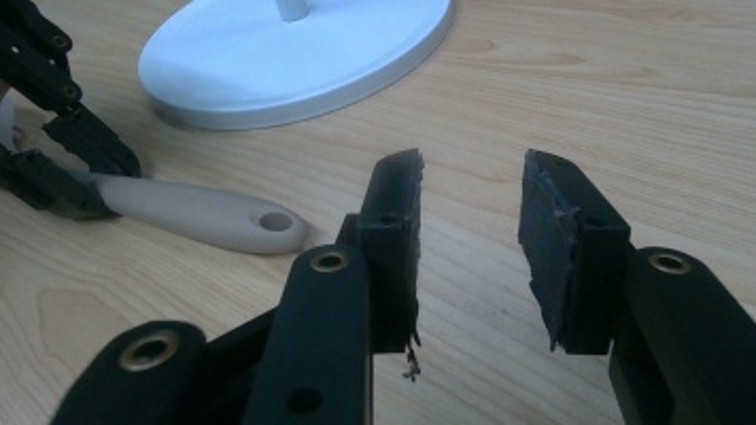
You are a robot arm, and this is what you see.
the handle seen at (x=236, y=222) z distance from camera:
7.0 inches
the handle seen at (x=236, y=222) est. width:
0.8 inches
